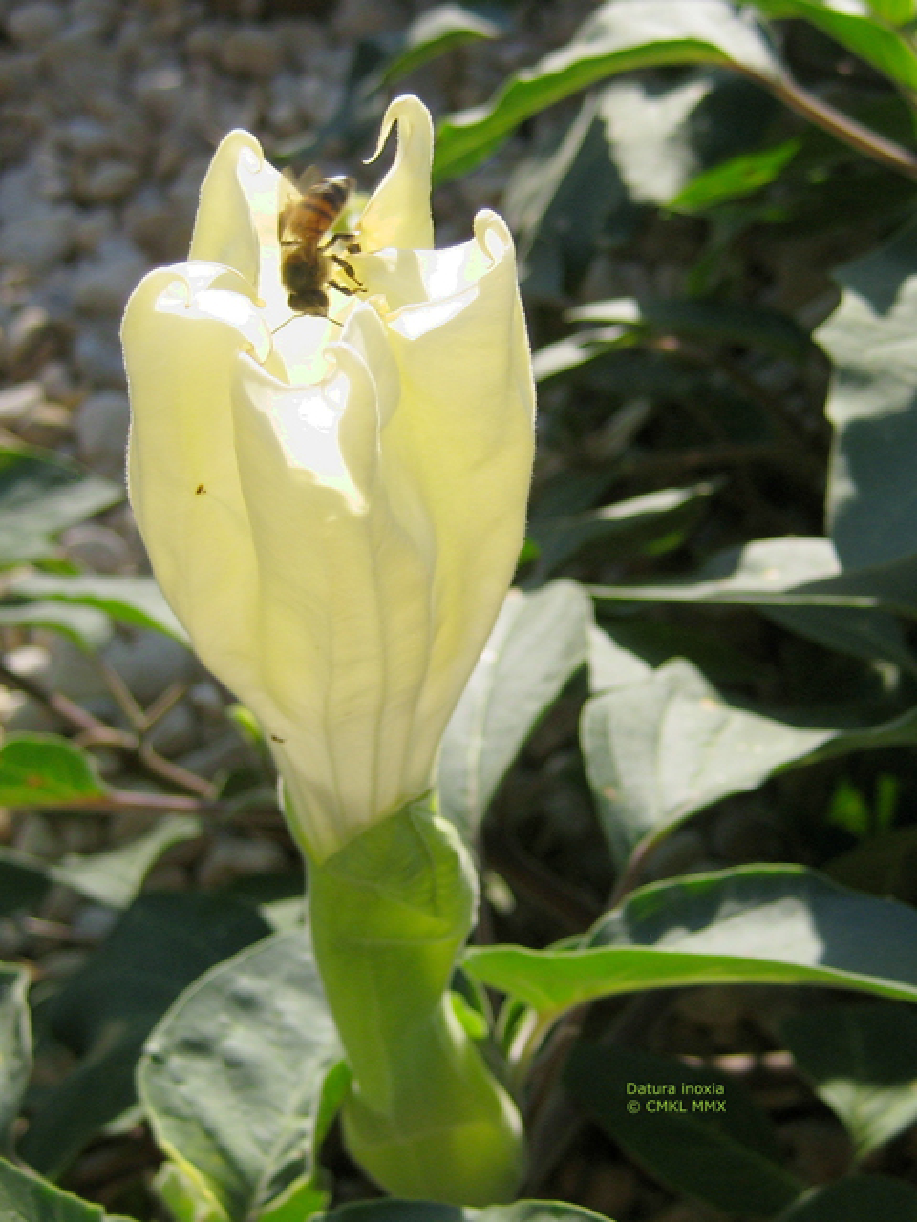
The green calyx — depth? A rough figure will do. Say it as you would aloud. Answer: twenty-five centimetres
The datura flower located at x=337, y=476 — depth? A rough figure will do. Say it as you would aloud. Answer: twenty centimetres
The cream-colored petal located at x=465, y=451 — depth? A rough figure will do. Say it as you would aloud. Answer: twenty-one centimetres
The flower petal located at x=333, y=604 — depth? A rough figure will do. Say it as you would aloud. Answer: twenty-one centimetres
